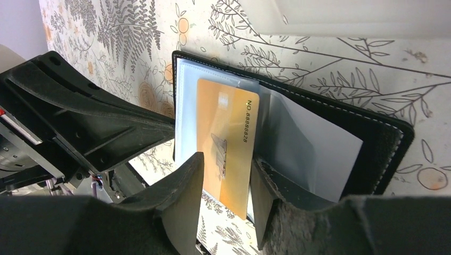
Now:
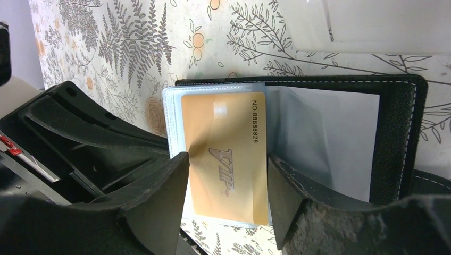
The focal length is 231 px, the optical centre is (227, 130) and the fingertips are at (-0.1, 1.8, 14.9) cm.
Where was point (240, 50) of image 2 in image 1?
[220, 35]
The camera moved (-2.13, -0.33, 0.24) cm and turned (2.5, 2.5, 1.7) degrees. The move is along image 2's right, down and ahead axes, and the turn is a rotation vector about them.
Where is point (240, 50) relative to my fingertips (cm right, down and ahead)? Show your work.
Same point in image 1: (220, 35)
Lens distortion: small
With the camera's turn undone = (220, 35) rotated by (-2.5, -2.5, -1.7) degrees = (207, 47)
Disparity in x = 207 - 240 = -33 px
Pixels from centre = 207 - 227 = -20 px
Depth = (focal length * move right - pixels from centre * move ahead) / disparity = (231 * (-2.13) - (-20) * 0.24) / (-33) = (-492.03 - (-4.8)) / (-33) = -487.23 / (-33) = 14.8 cm
Right of the camera = (x - centre x) * depth / focal length = (240 - 227) * 14.8 / 231 = 0.8 cm
Down from the camera = (y - centre y) * depth / focal length = (50 - 130) * 14.8 / 231 = -5.1 cm
From the fingertips = (right, down, depth) - fingertips = (0.8, -5.1, 14.8) - (-0.1, 1.8, 14.9) = (0.9, -6.9, -0.1) cm
Would the fingertips close on that exact spot? no
